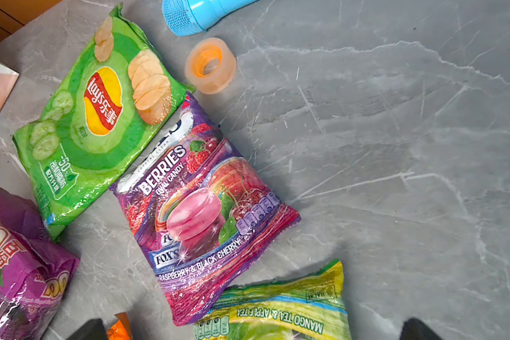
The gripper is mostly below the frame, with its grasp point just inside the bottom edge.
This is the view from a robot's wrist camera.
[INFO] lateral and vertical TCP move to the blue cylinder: 47 millimeters to the left, then 89 millimeters up
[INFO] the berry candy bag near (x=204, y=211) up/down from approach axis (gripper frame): 59 millimeters down
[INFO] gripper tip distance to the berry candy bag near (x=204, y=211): 162 millimeters
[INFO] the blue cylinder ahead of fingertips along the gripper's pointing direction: 277 millimeters
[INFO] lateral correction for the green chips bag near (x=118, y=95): left
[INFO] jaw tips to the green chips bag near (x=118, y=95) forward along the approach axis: 275 millimeters
